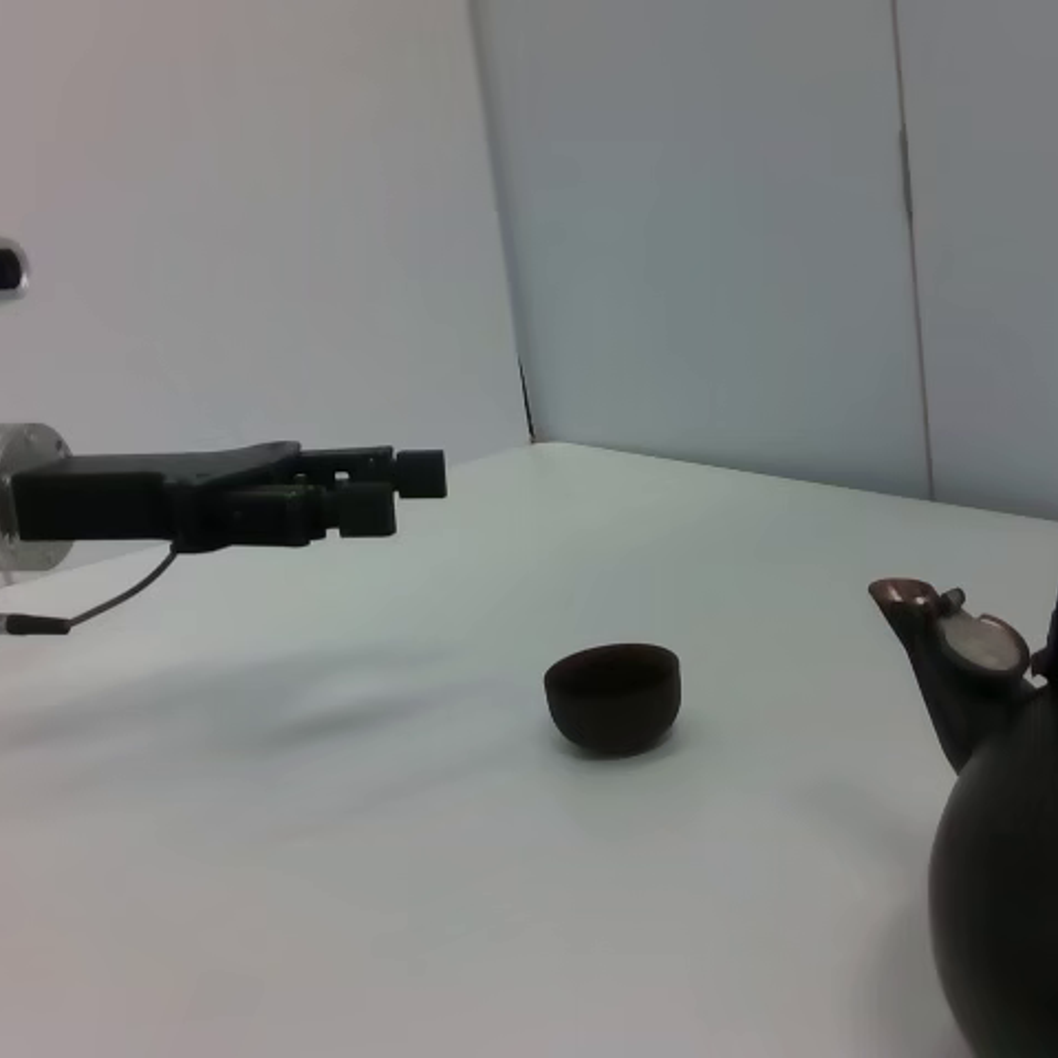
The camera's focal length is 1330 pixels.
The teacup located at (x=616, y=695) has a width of 4.9 centimeters.
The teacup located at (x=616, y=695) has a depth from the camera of 48.3 centimeters.
